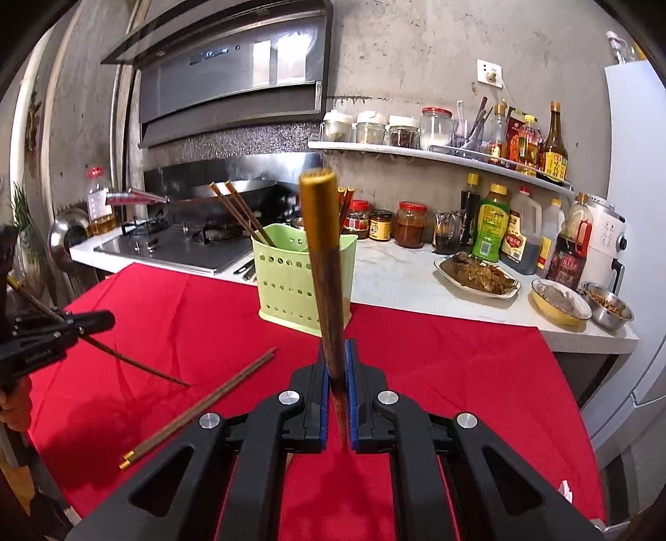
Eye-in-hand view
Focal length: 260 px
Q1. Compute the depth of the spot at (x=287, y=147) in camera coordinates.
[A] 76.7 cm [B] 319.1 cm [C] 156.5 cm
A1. [A]

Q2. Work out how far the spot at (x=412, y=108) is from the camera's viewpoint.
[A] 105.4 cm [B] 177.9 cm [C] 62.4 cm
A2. [C]

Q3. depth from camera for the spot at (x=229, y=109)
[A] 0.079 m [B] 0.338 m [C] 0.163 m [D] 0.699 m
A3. [D]

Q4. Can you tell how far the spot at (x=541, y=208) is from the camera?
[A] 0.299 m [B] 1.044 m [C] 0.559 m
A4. [C]

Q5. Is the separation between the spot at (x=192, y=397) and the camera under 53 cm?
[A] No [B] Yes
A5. [B]

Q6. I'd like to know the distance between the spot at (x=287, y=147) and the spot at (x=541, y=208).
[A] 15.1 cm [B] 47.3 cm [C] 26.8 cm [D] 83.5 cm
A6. [D]

